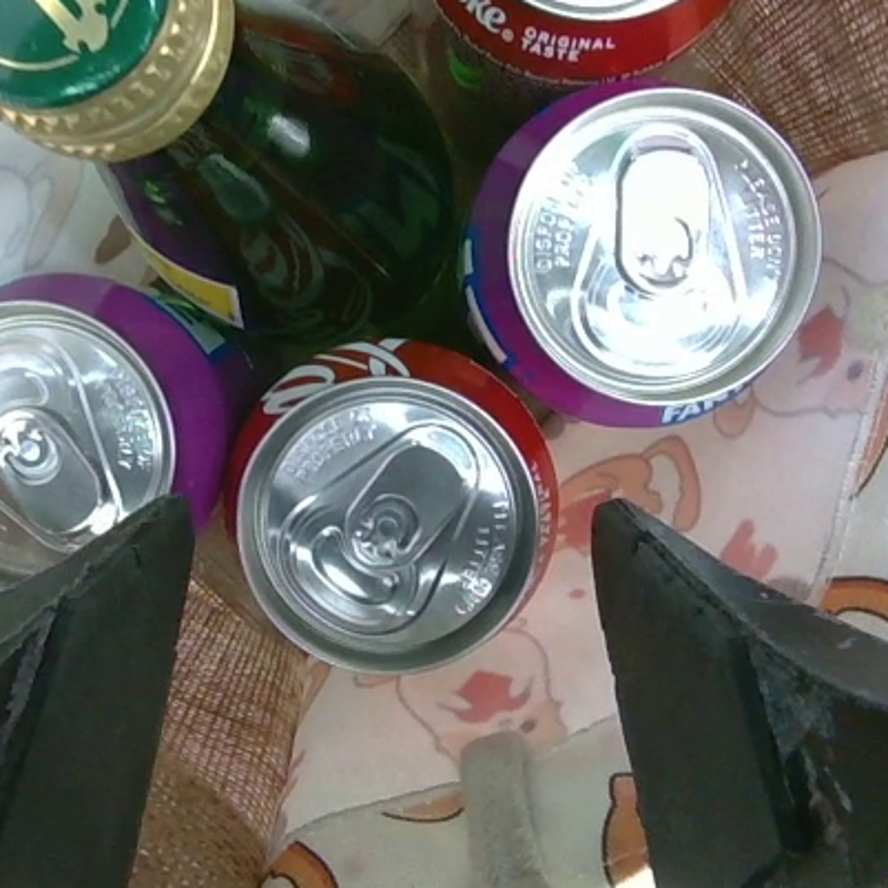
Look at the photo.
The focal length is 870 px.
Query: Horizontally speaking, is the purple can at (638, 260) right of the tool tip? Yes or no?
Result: yes
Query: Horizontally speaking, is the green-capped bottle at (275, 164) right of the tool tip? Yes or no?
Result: no
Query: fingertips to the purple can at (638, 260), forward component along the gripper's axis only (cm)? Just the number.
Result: 3.4
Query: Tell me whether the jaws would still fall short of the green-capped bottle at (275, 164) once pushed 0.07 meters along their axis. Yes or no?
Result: no
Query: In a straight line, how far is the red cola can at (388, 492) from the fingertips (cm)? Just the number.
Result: 0.5
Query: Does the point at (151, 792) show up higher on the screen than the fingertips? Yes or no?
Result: no
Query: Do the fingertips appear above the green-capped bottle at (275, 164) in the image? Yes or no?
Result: no
